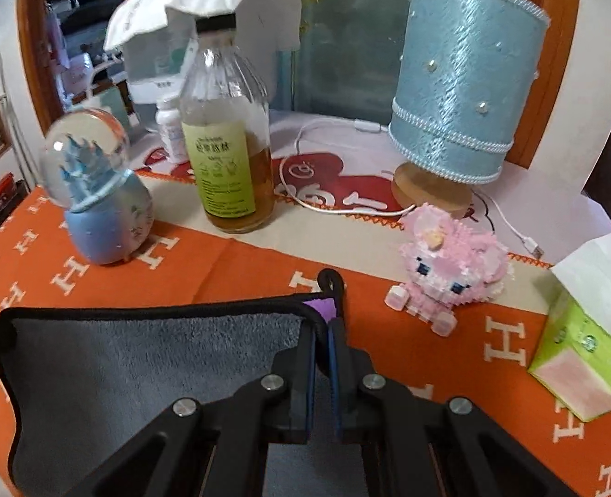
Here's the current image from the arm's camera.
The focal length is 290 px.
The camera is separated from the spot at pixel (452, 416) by 0.057 m.
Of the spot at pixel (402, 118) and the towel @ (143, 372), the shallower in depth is the towel @ (143, 372).
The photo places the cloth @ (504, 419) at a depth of 0.145 m.
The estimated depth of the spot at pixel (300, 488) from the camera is 0.118 m.
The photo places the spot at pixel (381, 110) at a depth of 0.496 m.
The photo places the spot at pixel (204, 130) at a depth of 0.188 m.
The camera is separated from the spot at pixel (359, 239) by 0.268 m.
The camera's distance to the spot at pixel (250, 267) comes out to 0.246 m.
